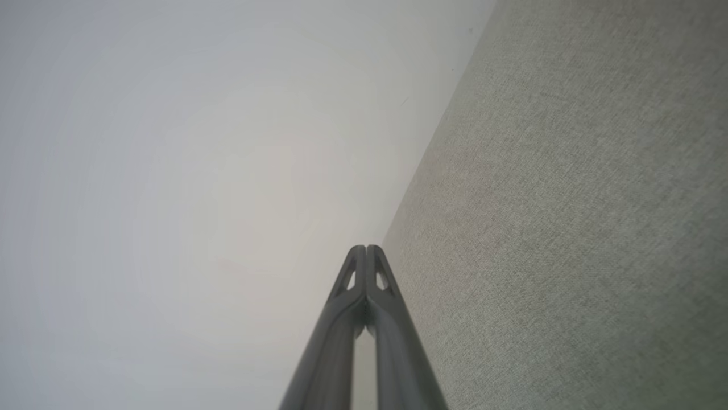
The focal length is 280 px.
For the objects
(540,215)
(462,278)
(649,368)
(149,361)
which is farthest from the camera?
(149,361)

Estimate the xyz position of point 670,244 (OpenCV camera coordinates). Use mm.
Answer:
(124, 15, 109)

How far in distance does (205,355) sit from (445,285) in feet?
2.561

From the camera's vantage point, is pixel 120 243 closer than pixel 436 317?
No

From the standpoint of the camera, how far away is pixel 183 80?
0.453 metres

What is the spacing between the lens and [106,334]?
67.1cm

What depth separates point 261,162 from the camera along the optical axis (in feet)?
1.754

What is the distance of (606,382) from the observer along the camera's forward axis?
120mm

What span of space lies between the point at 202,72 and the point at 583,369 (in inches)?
22.49

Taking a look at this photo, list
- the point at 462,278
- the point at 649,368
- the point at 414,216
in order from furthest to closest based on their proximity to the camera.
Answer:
the point at 414,216, the point at 462,278, the point at 649,368

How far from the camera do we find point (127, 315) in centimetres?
65.4

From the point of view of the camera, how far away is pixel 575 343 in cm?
13.6

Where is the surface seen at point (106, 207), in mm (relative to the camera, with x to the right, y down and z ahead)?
(-500, 3, 534)

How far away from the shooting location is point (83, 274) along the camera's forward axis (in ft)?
1.935

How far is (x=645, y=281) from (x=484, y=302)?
0.320 ft

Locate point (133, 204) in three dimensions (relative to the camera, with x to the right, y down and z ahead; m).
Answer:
(-0.446, -0.004, 0.538)

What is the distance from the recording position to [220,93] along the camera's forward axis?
47.3cm

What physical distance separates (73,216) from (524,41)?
30.74 inches

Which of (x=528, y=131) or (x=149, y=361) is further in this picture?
(x=149, y=361)

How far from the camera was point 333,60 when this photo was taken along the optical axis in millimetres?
482

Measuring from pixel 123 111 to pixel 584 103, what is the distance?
61.8cm

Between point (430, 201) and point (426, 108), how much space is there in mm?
281

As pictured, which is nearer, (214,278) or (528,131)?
(528,131)
